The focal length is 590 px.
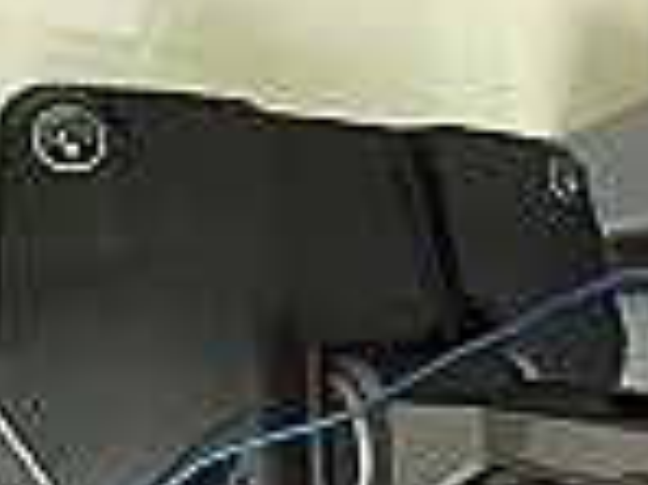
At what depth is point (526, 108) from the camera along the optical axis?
1.12 meters

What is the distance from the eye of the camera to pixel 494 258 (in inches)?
24.81

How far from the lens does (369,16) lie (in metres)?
0.99

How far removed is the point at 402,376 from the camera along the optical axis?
0.44 meters

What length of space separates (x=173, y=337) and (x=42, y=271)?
0.351 feet

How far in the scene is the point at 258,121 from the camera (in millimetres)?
538

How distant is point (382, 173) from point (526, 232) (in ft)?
0.58

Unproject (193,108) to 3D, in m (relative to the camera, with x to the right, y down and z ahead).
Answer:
(-0.114, -0.117, 0.517)

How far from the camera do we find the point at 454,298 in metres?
0.60

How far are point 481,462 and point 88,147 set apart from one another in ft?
1.19

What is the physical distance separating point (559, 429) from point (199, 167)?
1.122 ft

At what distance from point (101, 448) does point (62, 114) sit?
25.2 cm

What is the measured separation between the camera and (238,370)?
47.2 cm

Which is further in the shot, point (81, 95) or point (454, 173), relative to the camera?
point (454, 173)

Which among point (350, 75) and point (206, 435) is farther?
point (350, 75)

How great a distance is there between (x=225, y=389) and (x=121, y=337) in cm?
8.9

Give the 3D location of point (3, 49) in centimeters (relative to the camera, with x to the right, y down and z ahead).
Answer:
(-39.0, -23.6, 72.5)

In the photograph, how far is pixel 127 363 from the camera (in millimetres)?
449

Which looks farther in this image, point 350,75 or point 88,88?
point 350,75

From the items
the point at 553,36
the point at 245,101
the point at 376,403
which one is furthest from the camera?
the point at 553,36

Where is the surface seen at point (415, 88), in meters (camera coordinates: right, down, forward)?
(0.158, -0.265, 1.014)

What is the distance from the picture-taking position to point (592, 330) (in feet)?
2.23

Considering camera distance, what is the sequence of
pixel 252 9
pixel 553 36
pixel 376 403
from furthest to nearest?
pixel 553 36, pixel 252 9, pixel 376 403
